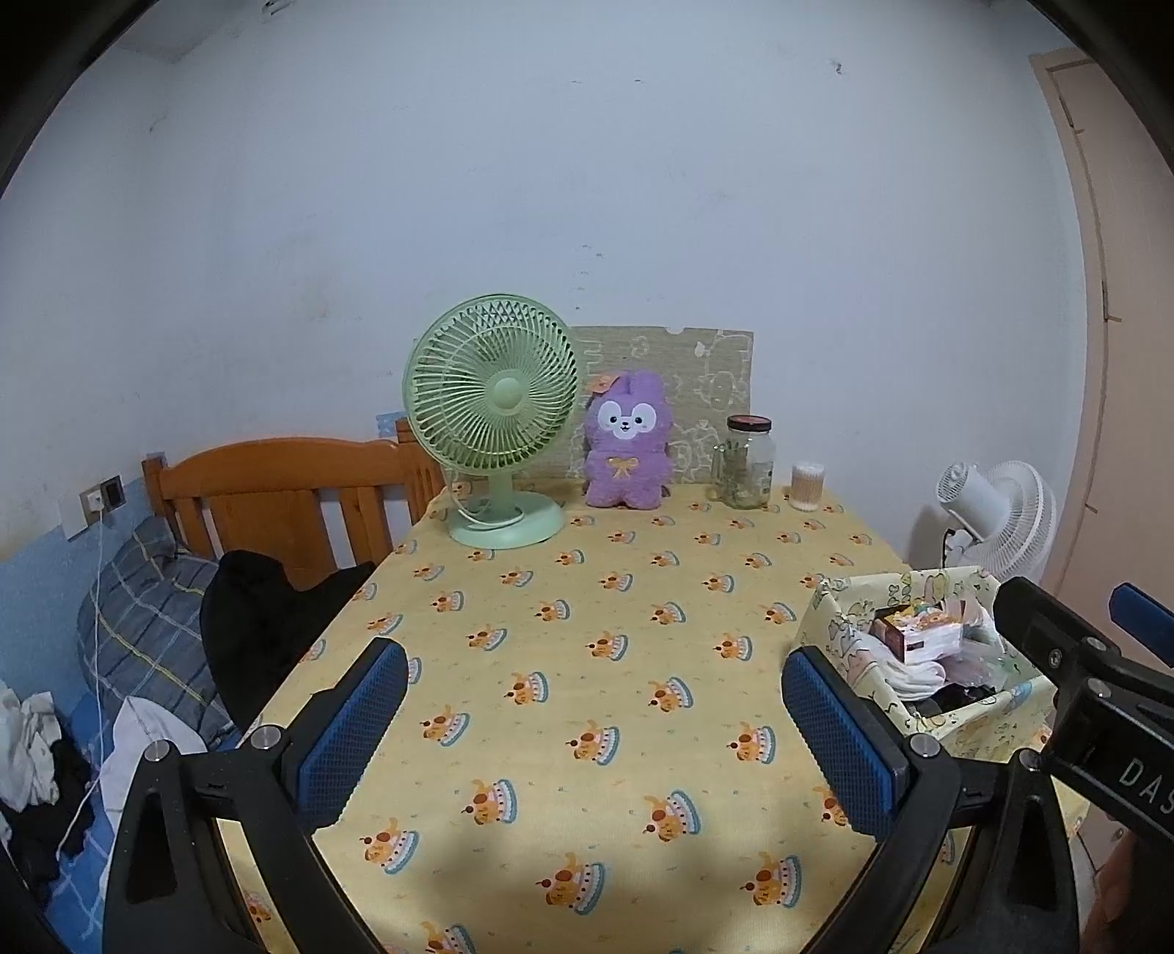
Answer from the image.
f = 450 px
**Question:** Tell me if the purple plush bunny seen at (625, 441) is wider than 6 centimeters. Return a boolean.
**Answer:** True

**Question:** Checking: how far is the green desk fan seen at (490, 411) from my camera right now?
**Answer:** 48.6 centimeters.

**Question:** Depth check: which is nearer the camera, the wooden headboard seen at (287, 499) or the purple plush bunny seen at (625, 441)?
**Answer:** The purple plush bunny.

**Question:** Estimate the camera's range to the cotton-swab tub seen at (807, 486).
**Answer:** 68.2 centimeters.

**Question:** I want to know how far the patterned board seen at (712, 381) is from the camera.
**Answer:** 74.7 centimeters.

